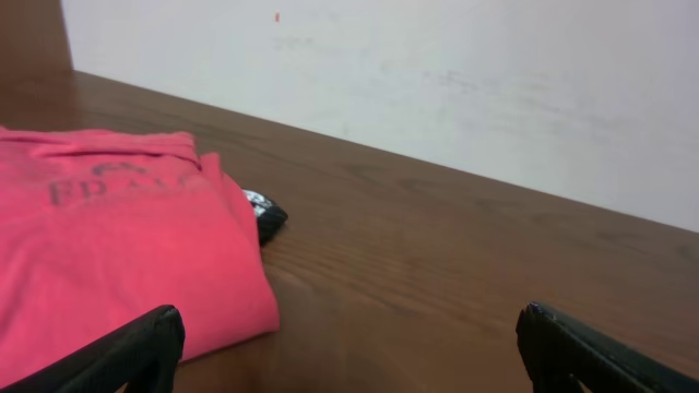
How distant is the cloth at column 129, row 230 from the gripper fingertips (cm)?
approximately 21.8 cm
